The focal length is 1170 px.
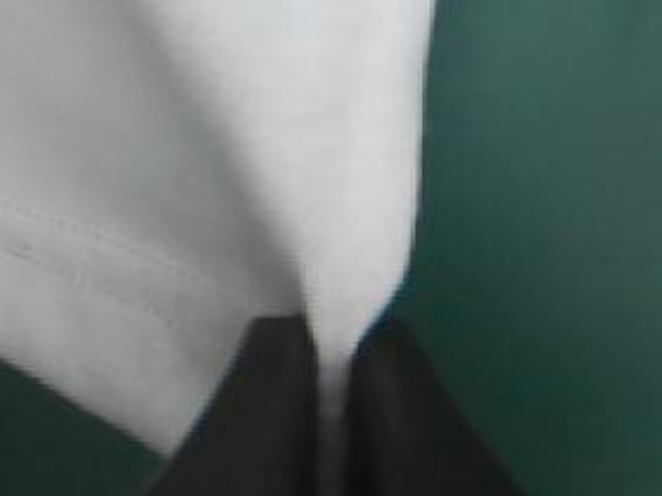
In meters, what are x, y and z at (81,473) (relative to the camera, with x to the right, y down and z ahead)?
(-0.044, 0.039, 0.214)

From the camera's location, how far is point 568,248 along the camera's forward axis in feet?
0.665

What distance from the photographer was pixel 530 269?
204 mm

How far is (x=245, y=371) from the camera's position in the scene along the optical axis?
0.107 meters

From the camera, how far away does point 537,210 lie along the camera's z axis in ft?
0.669

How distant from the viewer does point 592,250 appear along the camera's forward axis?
20.2 centimetres

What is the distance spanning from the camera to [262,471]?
0.302 feet

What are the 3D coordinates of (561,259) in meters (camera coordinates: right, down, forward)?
(0.039, 0.002, 0.203)

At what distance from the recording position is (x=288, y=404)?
10.2cm

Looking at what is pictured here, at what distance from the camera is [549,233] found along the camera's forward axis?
0.667 ft

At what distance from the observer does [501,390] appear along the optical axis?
206 mm

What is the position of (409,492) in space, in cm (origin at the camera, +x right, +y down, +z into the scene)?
(0.6, 1.8, 8.9)
